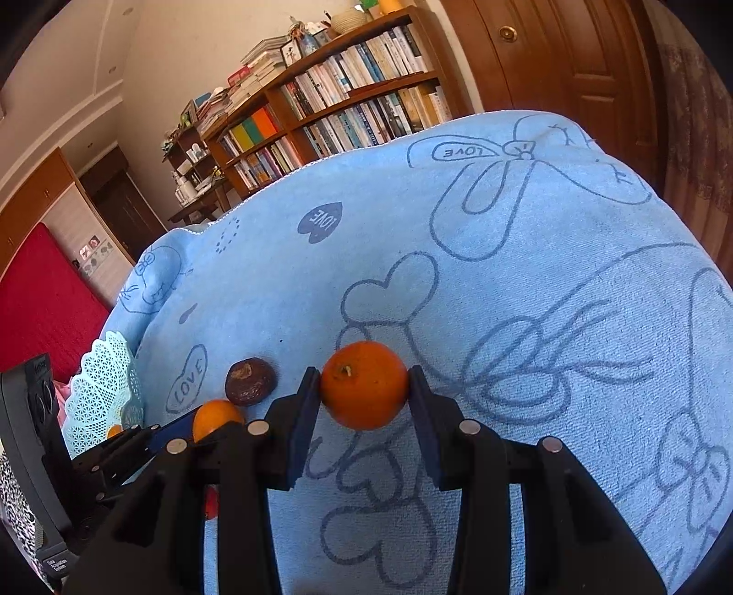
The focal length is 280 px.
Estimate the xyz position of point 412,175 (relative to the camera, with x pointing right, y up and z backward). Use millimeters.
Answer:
(58, 150, -309)

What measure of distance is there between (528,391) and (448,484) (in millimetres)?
81

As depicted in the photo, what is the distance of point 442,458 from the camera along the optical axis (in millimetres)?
67

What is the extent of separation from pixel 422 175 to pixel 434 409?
0.283 metres

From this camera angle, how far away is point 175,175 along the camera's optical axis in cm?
218.9

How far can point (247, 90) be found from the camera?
105.0cm

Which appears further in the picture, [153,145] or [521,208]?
[153,145]

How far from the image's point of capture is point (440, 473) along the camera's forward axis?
64mm

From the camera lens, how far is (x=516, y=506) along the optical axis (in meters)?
0.085

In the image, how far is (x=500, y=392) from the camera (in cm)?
12.6

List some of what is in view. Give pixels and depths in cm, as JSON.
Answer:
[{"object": "blue towel", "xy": [527, 284], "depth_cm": 15.6}]

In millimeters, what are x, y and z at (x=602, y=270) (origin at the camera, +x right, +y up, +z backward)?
(156, 21, -134)

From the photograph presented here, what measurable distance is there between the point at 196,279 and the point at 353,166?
0.300 m

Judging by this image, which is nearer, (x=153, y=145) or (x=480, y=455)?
(x=480, y=455)

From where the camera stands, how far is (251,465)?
0.060 m

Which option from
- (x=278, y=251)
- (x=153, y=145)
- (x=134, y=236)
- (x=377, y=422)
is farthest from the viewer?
(x=134, y=236)

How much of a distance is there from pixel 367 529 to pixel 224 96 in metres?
1.852

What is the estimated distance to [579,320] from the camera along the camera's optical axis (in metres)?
0.126
